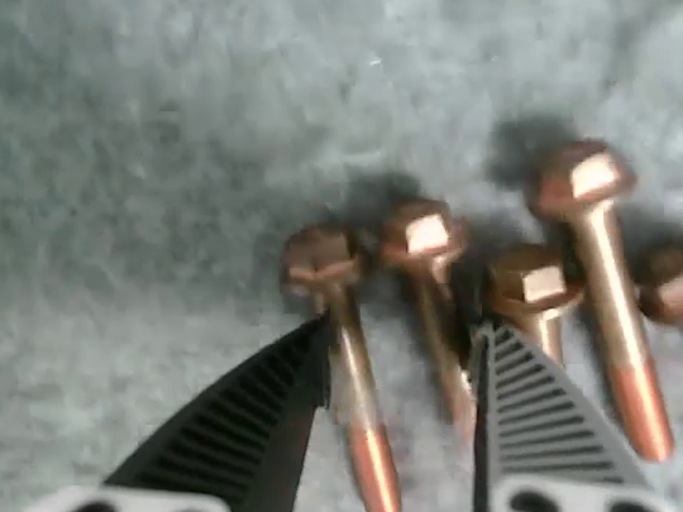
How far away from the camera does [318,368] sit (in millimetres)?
114

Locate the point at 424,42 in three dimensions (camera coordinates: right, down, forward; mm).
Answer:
(15, -38, 102)

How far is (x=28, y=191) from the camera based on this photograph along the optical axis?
0.12 meters

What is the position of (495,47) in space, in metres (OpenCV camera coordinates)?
(0.028, -0.037, 0.101)

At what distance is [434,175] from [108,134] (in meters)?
0.06

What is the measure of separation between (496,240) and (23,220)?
0.10 meters

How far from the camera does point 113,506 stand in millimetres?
75

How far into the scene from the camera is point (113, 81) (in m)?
0.11

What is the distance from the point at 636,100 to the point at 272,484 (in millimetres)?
92

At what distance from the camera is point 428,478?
0.13 meters

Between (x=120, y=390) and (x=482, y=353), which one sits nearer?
(x=482, y=353)

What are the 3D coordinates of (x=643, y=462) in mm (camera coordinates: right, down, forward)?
(67, 46, 127)

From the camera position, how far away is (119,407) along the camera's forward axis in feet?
0.44

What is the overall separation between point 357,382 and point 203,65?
0.07m

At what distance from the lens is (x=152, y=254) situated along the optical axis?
12.0 centimetres

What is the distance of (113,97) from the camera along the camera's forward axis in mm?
110

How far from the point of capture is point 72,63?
0.357ft

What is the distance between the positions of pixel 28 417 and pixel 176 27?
0.10 m

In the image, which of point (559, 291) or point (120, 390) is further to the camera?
point (120, 390)
